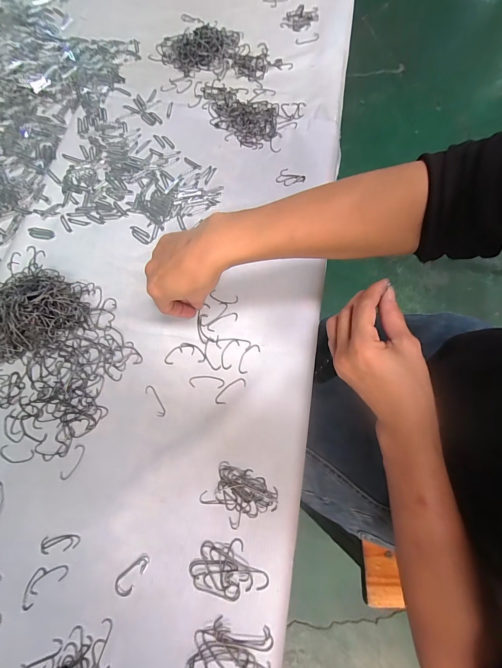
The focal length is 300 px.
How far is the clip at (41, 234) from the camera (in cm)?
40.7
